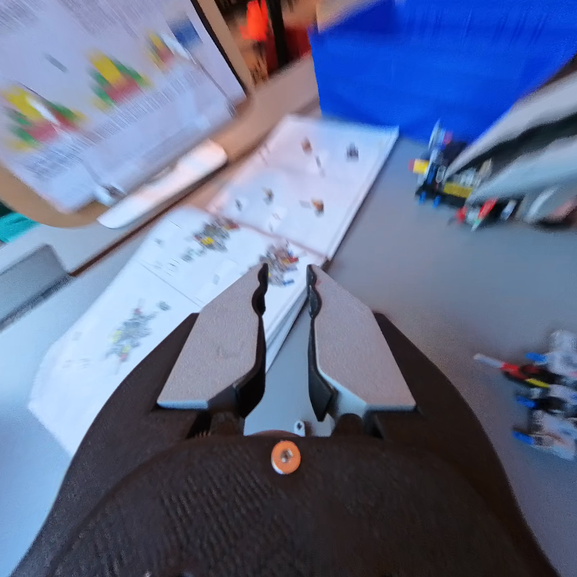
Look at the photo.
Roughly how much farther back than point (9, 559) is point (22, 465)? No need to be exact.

3 centimetres

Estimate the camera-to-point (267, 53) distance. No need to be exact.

212 centimetres

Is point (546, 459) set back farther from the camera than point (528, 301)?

no

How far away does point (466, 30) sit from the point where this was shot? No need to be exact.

38 centimetres

